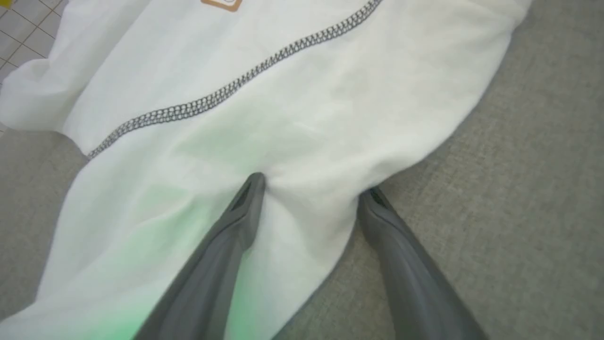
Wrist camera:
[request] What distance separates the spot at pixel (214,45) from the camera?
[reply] 13.9 cm.
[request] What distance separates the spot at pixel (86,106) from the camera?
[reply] 15.2 cm.
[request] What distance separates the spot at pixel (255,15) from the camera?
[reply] 13.8 cm.
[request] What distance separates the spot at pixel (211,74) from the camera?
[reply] 13.3 cm.
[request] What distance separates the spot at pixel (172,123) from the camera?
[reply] 12.8 cm.
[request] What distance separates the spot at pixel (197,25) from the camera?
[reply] 14.6 cm.
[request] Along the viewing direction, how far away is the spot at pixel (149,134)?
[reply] 12.8 cm.
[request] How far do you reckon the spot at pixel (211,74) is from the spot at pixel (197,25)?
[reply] 4.2 cm.
